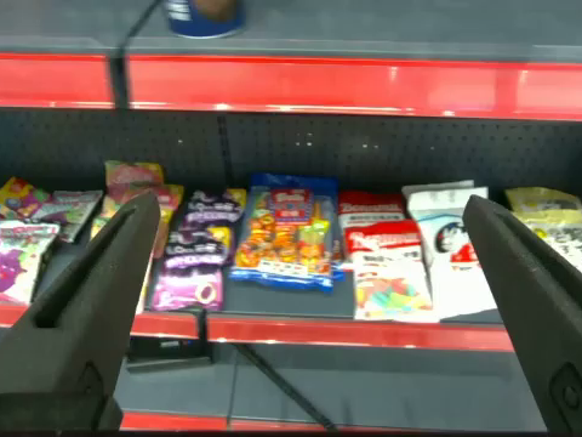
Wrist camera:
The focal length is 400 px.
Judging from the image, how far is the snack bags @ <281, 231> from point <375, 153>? Approximately 225 mm.
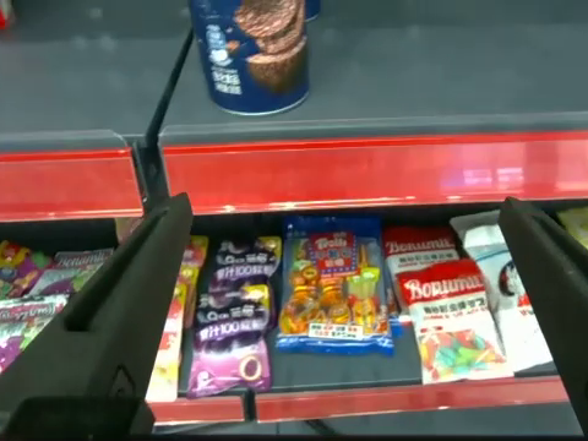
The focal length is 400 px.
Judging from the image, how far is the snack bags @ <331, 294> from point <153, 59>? Approximately 399 mm.
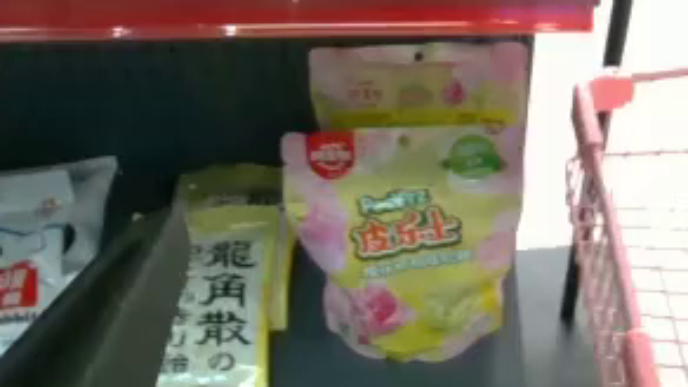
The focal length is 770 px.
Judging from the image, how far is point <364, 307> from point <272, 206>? Approximately 180 mm.
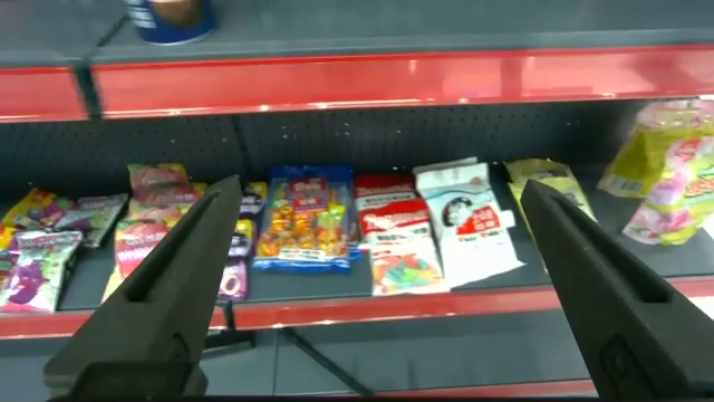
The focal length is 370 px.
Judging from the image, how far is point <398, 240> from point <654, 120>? Approximately 487 mm.
